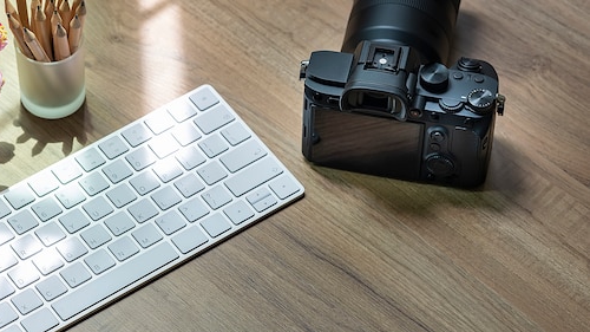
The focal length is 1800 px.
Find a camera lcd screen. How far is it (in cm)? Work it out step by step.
Pixel: (366, 143)
Edge pixels: (312, 132), (420, 154)
Size in the image = √((420 - 312)² + (154 - 132)²) = 110 px
True size ≈ 7.4 cm
Depth = focal length × true size / size in the image = 1800 × 7.4 / 110 = 121.1 cm
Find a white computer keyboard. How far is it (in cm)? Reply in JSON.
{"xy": [80, 234], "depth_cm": 118.8}
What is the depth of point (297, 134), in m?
1.244
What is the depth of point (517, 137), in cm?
124.1
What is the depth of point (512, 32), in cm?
129.5
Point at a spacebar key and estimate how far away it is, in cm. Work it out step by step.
Pixel: (115, 280)
Edge pixels: (57, 312), (174, 248)
Size in the image = √((174 - 57)² + (312 - 248)²) = 133 px
True size ≈ 8.6 cm
Depth = focal length × true size / size in the image = 1800 × 8.6 / 133 = 116.4 cm
